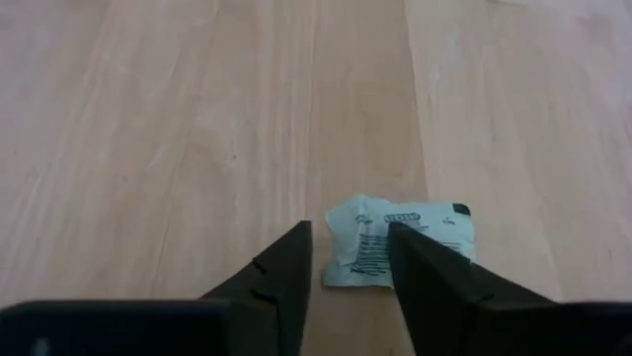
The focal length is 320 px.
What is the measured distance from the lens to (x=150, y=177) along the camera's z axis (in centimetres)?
10.2

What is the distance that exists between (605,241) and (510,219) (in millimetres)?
40

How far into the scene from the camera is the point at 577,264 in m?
0.115

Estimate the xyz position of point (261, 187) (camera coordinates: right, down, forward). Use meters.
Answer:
(-0.019, 0.003, 0.106)

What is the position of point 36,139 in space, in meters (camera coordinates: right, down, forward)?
(-0.089, -0.013, 0.100)

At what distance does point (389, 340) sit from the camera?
0.315 ft

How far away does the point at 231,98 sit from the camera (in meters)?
0.117

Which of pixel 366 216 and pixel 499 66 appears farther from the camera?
pixel 499 66

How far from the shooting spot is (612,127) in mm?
143

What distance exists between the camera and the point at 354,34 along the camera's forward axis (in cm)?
13.8

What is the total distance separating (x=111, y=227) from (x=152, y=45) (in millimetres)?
69

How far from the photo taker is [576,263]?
0.376 feet

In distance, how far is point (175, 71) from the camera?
11.7 cm

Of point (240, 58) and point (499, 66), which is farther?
point (499, 66)

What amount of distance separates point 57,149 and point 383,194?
0.107 meters

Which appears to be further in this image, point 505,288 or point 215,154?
point 215,154

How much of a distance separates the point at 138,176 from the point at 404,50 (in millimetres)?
116

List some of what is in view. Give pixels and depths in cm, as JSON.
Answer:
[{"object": "crumpled pale green-and-white Stevia sachet", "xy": [371, 243], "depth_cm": 10.2}]
